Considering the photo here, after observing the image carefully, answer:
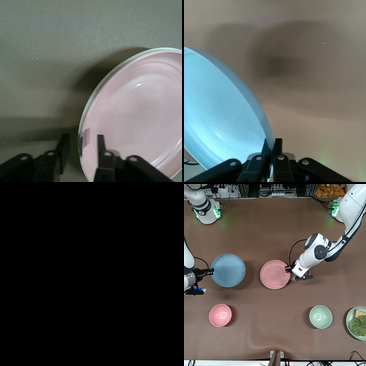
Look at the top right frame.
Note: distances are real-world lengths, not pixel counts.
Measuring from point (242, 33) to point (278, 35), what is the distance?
0.215 feet

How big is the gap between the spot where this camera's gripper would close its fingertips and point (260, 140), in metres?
0.028

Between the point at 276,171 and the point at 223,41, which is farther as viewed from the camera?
the point at 223,41

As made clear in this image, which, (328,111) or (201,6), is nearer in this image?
(201,6)

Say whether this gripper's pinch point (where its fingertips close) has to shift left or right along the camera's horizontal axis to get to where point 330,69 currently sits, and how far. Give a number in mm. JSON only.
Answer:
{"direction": "right", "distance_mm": 99}

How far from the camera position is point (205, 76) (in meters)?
0.176

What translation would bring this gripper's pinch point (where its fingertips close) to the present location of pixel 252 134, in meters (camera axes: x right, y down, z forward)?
(-0.027, -0.004, 0.028)

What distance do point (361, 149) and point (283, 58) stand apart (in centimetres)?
30.4

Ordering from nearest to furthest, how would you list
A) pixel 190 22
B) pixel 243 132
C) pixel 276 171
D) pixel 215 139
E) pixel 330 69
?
pixel 276 171 → pixel 243 132 → pixel 215 139 → pixel 330 69 → pixel 190 22

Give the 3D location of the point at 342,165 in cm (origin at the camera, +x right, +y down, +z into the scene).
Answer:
(20.5, 22.5, 42.9)

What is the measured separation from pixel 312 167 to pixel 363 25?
0.652 ft

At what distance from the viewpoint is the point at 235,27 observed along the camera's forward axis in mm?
262

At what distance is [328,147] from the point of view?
39.7 centimetres

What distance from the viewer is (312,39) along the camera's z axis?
0.757ft

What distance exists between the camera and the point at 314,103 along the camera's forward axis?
1.021 feet

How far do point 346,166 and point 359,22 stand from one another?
412 mm

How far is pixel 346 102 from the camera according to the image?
28.3 centimetres

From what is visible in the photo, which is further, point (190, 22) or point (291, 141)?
point (291, 141)

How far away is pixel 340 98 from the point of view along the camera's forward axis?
0.930 ft

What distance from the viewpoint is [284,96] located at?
1.072 feet

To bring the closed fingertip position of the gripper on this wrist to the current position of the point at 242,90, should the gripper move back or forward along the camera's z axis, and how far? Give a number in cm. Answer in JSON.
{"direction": "back", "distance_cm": 2.0}

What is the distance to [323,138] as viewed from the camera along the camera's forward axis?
37.9 cm

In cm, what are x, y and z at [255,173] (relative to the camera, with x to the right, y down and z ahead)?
(-1.2, 5.2, 9.2)

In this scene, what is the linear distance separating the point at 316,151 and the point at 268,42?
342 millimetres

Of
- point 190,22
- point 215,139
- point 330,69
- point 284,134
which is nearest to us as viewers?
point 215,139

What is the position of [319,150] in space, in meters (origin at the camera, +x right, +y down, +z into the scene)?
(0.130, 0.173, 0.418)

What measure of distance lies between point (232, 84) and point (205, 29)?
0.183m
